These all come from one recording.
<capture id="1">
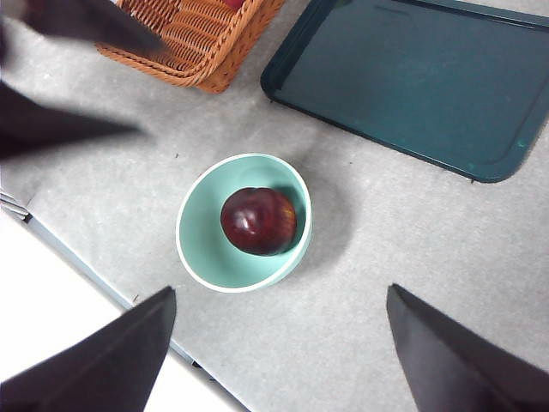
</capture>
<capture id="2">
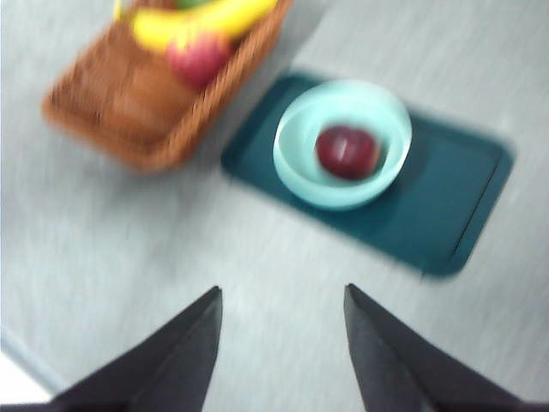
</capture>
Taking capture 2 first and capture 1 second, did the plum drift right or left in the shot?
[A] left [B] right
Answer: [A]
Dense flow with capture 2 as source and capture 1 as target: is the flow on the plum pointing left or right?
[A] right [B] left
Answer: [B]
